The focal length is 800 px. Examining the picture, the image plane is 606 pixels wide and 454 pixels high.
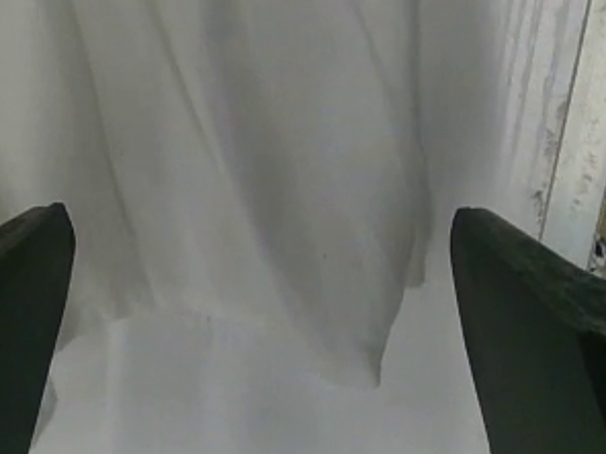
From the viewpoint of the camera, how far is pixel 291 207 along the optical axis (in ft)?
0.579

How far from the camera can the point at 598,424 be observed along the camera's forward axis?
0.083 m

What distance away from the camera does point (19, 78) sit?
0.163m

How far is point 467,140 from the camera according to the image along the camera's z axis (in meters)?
0.168

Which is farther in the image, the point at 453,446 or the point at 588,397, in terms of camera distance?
the point at 453,446

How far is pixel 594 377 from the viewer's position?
8.4 centimetres

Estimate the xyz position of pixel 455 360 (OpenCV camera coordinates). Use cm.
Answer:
(3.6, 3.1, 19.4)

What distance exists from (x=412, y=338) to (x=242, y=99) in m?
0.070

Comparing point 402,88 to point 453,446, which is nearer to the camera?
point 402,88

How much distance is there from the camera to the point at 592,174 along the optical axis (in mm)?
180

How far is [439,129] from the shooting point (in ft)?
0.548

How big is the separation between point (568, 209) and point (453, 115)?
39 millimetres

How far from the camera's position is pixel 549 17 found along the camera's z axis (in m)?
0.155

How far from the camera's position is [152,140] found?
17.1cm

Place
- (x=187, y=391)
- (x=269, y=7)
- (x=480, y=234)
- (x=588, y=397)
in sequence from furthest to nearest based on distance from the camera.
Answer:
1. (x=187, y=391)
2. (x=269, y=7)
3. (x=480, y=234)
4. (x=588, y=397)

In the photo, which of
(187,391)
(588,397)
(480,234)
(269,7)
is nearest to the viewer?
(588,397)

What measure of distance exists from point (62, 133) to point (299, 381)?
0.267ft

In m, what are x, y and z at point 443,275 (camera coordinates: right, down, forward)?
(0.032, 0.010, 0.183)

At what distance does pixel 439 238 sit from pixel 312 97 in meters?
0.043

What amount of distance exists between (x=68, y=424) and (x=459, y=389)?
9.9 centimetres

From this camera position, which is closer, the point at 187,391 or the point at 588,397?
the point at 588,397

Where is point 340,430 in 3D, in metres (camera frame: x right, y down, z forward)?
(0.009, 0.050, 0.205)

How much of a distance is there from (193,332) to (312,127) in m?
0.059
